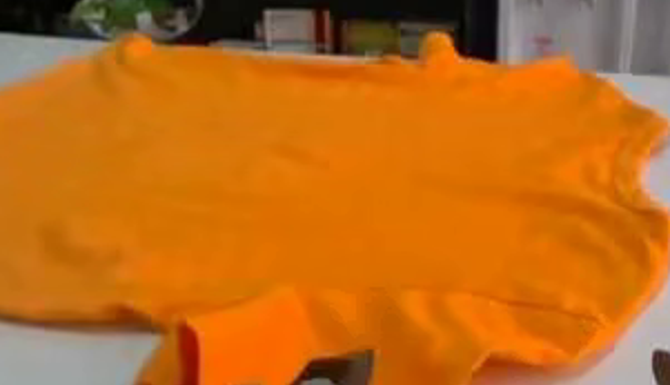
So how much further back is pixel 521,18 than pixel 664,252, then? (in cm) -> 119.3 centimeters
Estimate the distance from the camera to pixel 428,65. (in cm) -> 66.7 centimeters
Where along the depth axis is pixel 83,45, counting from the camera? (in cm) -> 83.1 centimeters
